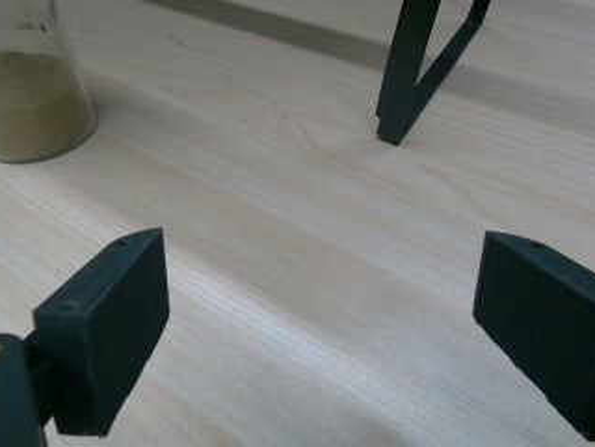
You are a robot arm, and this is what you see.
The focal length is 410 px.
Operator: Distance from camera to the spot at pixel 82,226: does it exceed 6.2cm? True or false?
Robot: true
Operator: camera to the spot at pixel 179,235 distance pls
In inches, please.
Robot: Close to 3.9in.
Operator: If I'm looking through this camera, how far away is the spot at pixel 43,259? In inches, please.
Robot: I'd estimate 3.6in.
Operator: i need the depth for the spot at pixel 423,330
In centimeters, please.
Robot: The depth is 8.5cm.
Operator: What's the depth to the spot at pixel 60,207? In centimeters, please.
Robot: Around 10.2cm.
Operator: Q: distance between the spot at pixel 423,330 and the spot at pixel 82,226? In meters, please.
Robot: 0.083m
